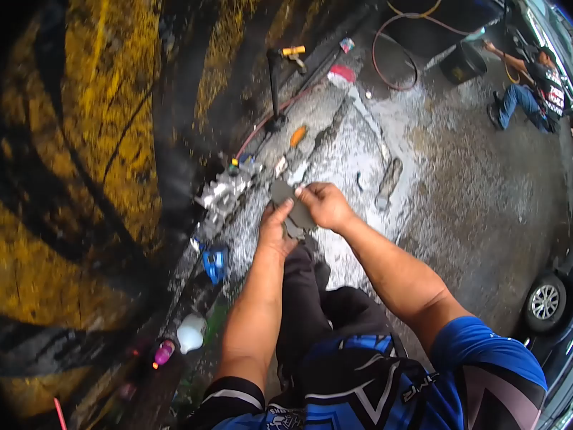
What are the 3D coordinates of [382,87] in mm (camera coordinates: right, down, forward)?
(600, -830, 1151)

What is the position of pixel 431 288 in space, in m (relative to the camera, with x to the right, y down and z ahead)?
(0.226, 0.113, 0.276)

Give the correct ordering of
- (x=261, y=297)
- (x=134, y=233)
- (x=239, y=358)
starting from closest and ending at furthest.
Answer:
(x=239, y=358)
(x=261, y=297)
(x=134, y=233)

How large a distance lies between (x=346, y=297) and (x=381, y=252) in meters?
0.450

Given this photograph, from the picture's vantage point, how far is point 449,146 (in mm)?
1194

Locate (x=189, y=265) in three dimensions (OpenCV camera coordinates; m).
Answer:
(-0.533, 0.272, 1.103)

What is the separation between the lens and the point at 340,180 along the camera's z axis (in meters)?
1.159

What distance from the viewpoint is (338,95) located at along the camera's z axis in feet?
3.751

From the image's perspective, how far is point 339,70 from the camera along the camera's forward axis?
112.6 centimetres

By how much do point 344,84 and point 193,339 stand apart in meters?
1.662

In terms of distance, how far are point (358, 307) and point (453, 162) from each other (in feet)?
4.245

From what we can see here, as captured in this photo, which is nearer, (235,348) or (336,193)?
(235,348)

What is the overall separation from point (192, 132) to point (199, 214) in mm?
602

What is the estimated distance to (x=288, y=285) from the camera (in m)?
0.721

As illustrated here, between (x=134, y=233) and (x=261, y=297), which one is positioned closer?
(x=261, y=297)

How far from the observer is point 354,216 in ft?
1.222

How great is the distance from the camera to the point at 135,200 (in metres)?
0.427

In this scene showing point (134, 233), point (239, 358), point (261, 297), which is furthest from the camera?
point (134, 233)

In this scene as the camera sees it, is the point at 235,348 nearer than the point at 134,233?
Yes

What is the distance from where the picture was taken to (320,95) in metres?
1.133

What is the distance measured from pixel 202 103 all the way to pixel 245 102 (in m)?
0.344

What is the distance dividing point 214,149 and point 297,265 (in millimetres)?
556

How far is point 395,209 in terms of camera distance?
3.895 feet
